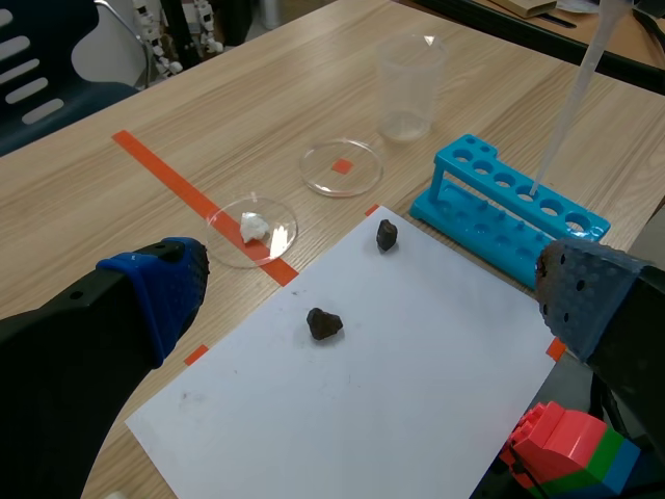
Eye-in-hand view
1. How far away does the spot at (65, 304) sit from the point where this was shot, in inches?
about 3 in
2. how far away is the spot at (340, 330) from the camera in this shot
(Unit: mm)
about 340 mm
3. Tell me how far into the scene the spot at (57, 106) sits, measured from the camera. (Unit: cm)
about 104 cm
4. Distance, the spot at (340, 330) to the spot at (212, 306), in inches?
about 4 in
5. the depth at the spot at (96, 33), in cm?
about 153 cm
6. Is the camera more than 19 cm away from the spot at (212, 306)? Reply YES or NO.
YES
